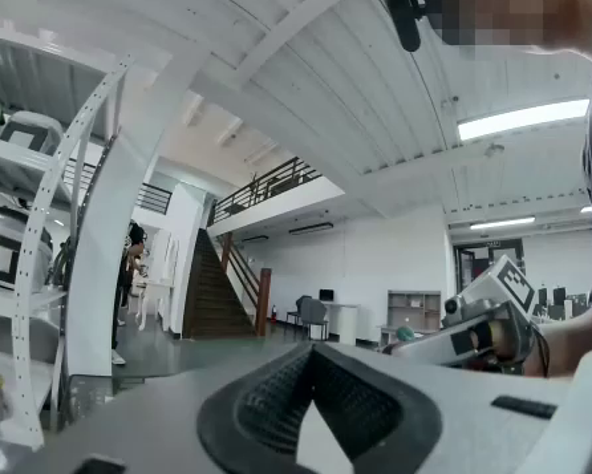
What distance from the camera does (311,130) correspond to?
2.055m

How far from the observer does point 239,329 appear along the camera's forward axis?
3394 mm

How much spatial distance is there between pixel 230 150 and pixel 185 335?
20.411 feet

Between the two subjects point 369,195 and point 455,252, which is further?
point 455,252

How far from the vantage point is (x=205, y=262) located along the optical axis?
15.609ft

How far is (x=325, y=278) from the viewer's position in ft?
13.870

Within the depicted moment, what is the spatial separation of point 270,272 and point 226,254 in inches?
72.55

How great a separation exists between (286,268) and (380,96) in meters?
4.239

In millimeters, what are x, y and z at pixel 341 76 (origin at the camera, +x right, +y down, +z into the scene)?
(362, -1362, 1424)

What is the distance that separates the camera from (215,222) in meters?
6.099

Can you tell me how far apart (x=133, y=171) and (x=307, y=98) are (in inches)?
61.70

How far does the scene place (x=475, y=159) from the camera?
1718 millimetres

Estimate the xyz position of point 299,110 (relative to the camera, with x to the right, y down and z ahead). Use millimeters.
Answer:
(20, -1259, 1836)

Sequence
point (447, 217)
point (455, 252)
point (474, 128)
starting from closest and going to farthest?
point (474, 128)
point (447, 217)
point (455, 252)

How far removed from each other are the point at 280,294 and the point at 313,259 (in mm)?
1303

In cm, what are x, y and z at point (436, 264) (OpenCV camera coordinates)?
(232.2, 44.3, 286.8)

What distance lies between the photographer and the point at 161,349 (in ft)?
6.492

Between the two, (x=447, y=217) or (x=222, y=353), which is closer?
(x=222, y=353)

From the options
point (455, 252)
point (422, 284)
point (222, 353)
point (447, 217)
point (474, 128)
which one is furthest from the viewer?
point (455, 252)

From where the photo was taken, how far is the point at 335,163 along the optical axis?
2.327 m

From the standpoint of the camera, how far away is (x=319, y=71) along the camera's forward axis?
1405 mm

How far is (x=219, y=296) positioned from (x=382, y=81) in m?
4.250

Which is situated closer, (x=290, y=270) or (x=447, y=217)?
(x=447, y=217)
